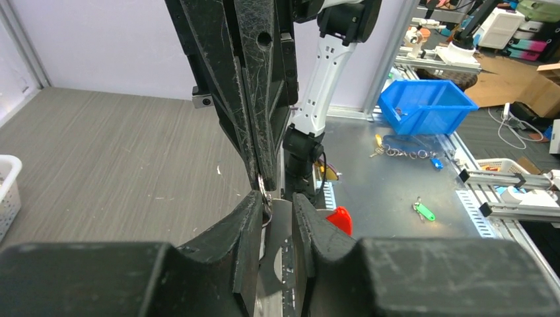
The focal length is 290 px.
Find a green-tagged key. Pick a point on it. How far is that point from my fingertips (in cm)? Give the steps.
Where the fingertips would meet: pixel (275, 194), depth ≈ 14.9 cm
Green-tagged key: pixel (424, 211), depth ≈ 67.8 cm
Ahead = object depth − fingertip depth = 67.8 − 14.9 = 52.9 cm
Right of the fingertips ≈ 34.9 cm
Down from the fingertips ≈ 10.5 cm
Straight-line distance = √(ahead² + right² + down²) = √(52.9² + 34.9² + 10.5²) = 64.2 cm
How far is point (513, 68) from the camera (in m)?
3.76
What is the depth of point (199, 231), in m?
0.58
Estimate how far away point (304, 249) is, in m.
0.07
